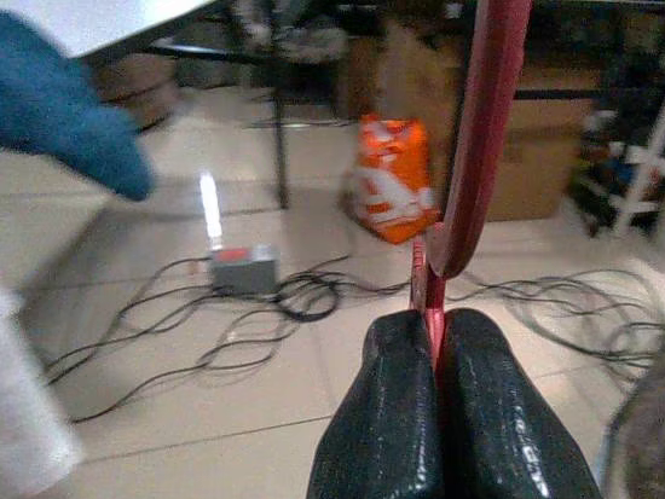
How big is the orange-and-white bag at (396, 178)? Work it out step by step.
True span ≈ 34.0 cm
Opposite edges: (396, 120), (396, 243)
Span in the image = 243 − 120 = 123 px
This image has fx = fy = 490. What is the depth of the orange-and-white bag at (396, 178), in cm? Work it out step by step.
Depth = focal length × true span / span in the image = 490 × 34.0 / 123 = 135.4 cm
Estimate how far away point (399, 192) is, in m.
1.276
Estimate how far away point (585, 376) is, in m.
1.085
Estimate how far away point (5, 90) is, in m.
0.328
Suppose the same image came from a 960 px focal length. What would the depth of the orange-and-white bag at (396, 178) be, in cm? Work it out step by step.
Depth = focal length × true span / span in the image = 960 × 34.0 / 123 = 265.4 cm
